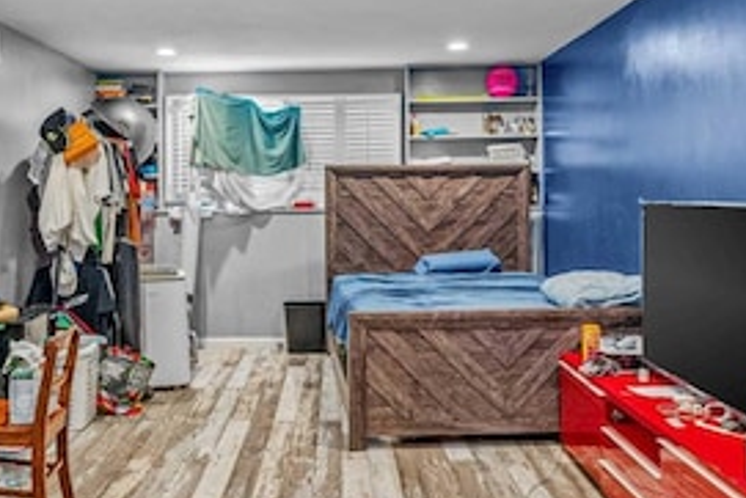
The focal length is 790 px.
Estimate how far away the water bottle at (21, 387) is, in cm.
312.3
